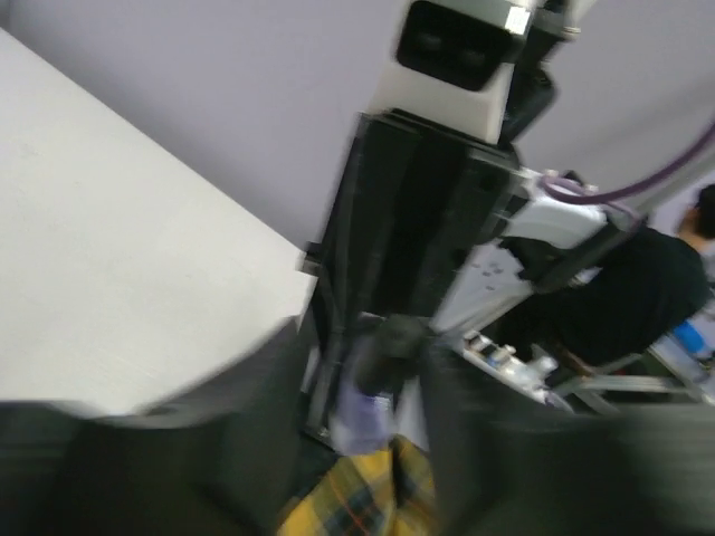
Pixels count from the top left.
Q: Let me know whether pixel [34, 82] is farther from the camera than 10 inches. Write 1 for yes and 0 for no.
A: 1
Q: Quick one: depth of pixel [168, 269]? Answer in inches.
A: 24.4 inches
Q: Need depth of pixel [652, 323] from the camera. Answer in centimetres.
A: 168.7 centimetres
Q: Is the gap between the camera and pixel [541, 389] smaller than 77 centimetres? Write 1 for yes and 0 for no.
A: 0
